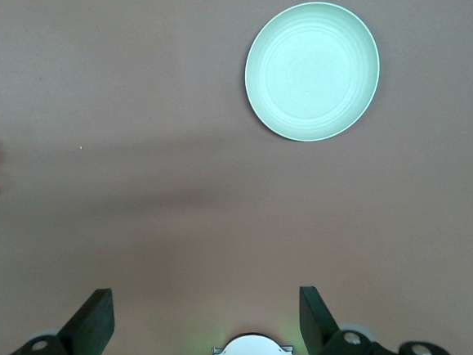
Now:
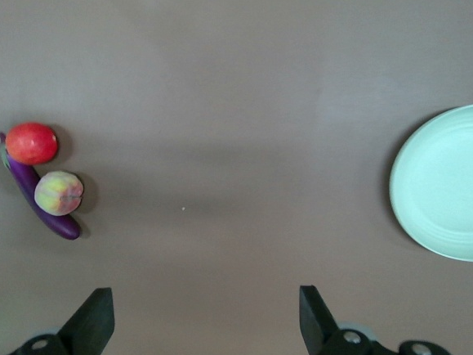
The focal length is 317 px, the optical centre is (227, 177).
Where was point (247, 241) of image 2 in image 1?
[144, 166]
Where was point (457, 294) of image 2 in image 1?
[322, 174]
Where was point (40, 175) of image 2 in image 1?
out of view
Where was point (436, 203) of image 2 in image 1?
[290, 99]
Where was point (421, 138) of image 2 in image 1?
[267, 43]
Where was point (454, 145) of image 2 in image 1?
[294, 45]
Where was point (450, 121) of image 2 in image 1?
[286, 24]
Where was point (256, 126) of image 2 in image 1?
[127, 57]
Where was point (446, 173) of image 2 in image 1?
[293, 71]
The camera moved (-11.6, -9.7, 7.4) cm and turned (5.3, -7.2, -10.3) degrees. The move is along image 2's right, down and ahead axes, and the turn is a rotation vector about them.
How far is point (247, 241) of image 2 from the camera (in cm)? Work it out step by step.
Same point in image 1: (144, 166)
Lens distortion: small
Without the rotation = (144, 166) rotated by (-5.3, 7.2, 10.3) degrees = (186, 184)
Parallax in x = 186 − 247 = -61 px
Pixels from centre = 186 − 227 = -41 px
Depth = (focal length × move right − pixels from centre × move ahead) ÷ parallax = (317 × (-11.6) − (-41) × 7.4) ÷ (-61) = (-3677.2 − (-303.4)) ÷ (-61) = -3373.8 ÷ (-61) = 55.3 cm
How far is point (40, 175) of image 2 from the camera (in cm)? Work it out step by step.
Same point in image 1: out of view, so can't triangulate
Depth by eye ≈ 61.9 cm
